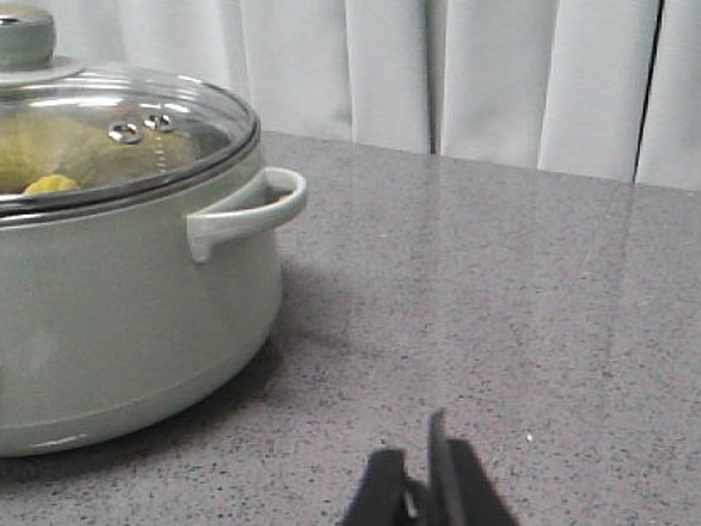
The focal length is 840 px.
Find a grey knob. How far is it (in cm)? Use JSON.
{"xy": [7, 36], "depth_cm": 46.1}
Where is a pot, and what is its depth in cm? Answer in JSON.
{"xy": [75, 269], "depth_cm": 36.0}
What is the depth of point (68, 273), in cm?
35.9
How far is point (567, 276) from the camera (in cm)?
60.5
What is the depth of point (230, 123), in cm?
45.7
